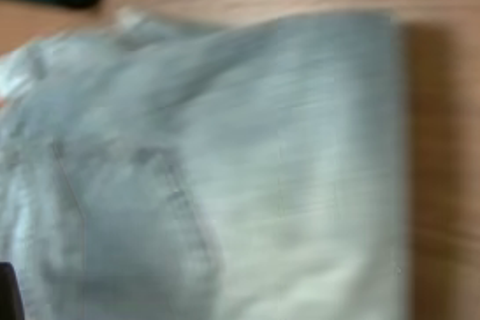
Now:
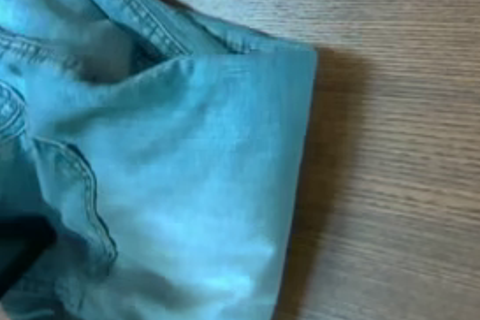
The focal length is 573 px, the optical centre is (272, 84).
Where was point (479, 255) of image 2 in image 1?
out of view
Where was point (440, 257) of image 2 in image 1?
out of view
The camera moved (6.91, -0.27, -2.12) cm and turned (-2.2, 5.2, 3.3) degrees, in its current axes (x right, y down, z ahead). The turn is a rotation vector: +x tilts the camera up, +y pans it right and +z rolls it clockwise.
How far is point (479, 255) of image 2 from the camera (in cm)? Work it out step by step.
Match in image 1: out of view, so can't triangulate
Depth: about 24.0 cm
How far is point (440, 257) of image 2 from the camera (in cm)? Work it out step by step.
Match in image 1: out of view, so can't triangulate
Depth: about 24.8 cm
